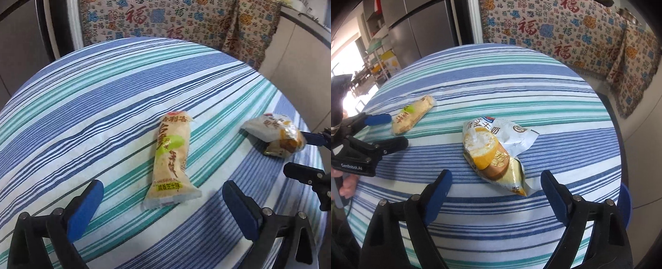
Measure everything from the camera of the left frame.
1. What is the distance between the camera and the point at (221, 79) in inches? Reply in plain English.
The range from the camera to the point at (221, 79) is 9.6 in.
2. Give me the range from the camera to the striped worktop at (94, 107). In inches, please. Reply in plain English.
The estimated depth of the striped worktop at (94, 107) from the camera is 6.5 in.
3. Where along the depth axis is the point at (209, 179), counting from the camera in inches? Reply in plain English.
Judging by eye, the point at (209, 179) is 5.0 in from the camera.
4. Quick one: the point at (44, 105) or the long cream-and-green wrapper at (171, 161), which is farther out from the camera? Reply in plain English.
Comparing the point at (44, 105) and the long cream-and-green wrapper at (171, 161), the more distant object is the point at (44, 105).
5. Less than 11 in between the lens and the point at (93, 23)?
no
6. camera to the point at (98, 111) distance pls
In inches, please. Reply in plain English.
The point at (98, 111) appears at a camera distance of 6.4 in.
